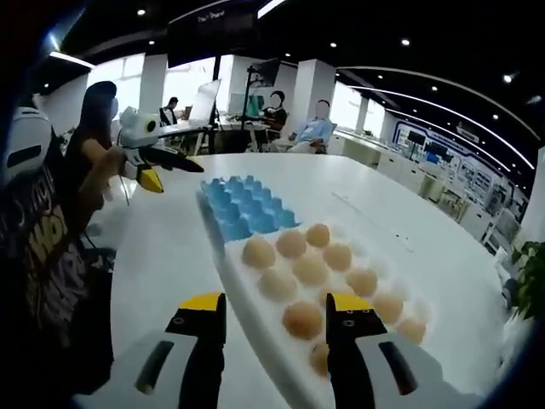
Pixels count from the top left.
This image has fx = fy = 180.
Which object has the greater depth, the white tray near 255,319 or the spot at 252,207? the spot at 252,207
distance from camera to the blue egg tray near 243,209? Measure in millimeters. 334 millimeters
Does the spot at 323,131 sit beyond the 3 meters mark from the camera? no
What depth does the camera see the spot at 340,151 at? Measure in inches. 120.0 inches
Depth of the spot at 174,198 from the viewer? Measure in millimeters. 389 millimeters
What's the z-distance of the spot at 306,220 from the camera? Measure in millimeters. 390 millimeters
